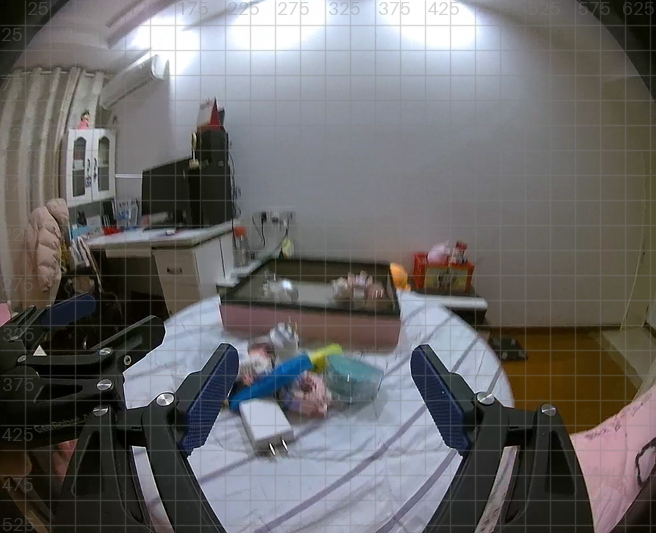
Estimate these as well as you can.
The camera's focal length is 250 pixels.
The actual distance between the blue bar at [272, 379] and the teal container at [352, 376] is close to 0.08 m.
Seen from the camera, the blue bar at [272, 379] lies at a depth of 0.24 m.
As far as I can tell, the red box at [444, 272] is 1.24 m from the camera.
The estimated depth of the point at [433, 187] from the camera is 1.30 m.
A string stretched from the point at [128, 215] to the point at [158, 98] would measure 1.04 m.
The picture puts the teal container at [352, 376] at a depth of 0.25 m.
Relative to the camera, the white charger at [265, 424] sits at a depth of 0.20 m.
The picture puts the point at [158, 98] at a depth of 1.33 m.
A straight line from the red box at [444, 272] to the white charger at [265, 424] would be 1.27 m long.
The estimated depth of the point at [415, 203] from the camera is 1.35 m.
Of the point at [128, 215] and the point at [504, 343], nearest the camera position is the point at [504, 343].
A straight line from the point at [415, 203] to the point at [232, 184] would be 1.14 m long.
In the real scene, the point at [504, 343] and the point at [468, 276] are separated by 0.66 m, point to point.
